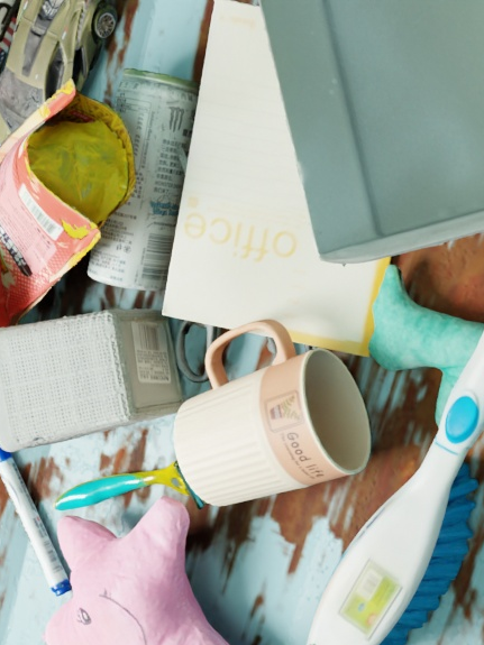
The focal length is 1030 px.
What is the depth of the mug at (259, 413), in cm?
68.0
